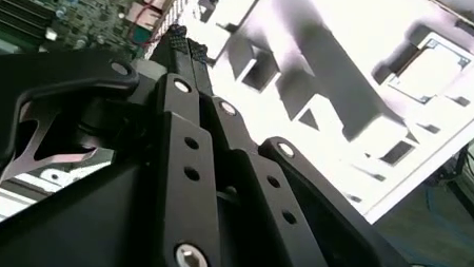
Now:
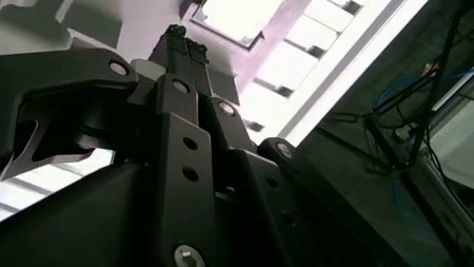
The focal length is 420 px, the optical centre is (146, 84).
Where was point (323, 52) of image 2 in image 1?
[470, 103]
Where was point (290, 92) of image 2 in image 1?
[438, 131]
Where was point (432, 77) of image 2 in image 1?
hidden
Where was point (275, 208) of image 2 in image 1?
on the gripper
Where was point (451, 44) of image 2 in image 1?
out of view
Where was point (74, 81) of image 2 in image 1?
on the gripper
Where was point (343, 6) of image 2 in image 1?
out of view
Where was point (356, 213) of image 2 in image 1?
on the gripper
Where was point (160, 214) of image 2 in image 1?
on the gripper
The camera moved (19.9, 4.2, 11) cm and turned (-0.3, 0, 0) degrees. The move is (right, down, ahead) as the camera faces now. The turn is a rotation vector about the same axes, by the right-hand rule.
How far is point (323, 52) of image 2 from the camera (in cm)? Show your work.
Match in image 1: (470, 103)
Lens distortion: too large to triangulate
Estimated depth ≈ 31.3 cm
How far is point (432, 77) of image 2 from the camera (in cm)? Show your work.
Match in image 1: hidden, so can't triangulate
Estimated depth ≈ 114.0 cm
